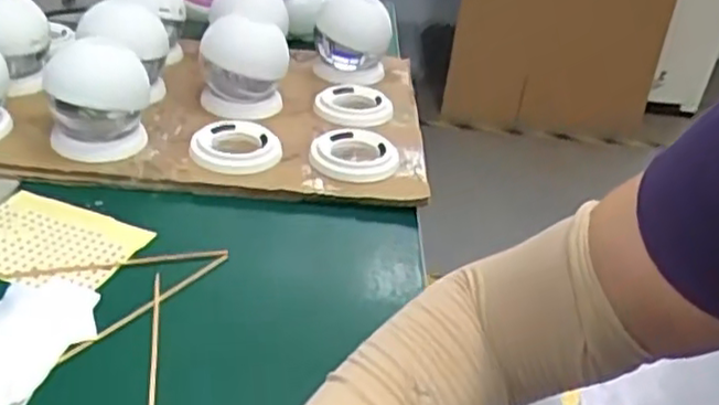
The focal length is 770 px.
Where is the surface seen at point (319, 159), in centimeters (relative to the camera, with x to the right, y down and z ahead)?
(-3.3, -3.5, 62.5)

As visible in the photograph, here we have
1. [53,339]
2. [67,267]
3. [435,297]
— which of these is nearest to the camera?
[435,297]

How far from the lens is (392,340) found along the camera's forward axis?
1.229 ft

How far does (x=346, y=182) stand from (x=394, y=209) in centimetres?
4.3

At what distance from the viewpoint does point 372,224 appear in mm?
596

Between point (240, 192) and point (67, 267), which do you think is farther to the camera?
point (240, 192)

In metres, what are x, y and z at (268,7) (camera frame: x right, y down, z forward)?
(-0.096, -0.207, 0.816)

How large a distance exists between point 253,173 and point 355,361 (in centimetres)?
26.8

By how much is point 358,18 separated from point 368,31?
47 mm

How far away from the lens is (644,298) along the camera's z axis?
342mm

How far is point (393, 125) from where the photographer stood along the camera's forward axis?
712 millimetres

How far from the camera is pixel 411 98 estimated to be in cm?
80.0

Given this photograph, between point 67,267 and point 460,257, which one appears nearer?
point 67,267

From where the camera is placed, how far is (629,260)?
341mm

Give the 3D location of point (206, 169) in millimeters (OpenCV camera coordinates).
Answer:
(-119, -26, 598)

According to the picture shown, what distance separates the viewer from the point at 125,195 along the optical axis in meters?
0.582

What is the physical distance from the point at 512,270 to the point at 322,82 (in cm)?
43.1

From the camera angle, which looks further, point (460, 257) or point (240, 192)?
point (460, 257)

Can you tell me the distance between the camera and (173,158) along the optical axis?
61.4 centimetres

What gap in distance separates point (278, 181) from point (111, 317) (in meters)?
0.189

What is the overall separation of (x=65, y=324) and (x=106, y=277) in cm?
5.2

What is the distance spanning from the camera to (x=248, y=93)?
694mm

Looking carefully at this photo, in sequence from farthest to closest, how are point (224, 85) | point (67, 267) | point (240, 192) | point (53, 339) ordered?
1. point (224, 85)
2. point (240, 192)
3. point (67, 267)
4. point (53, 339)
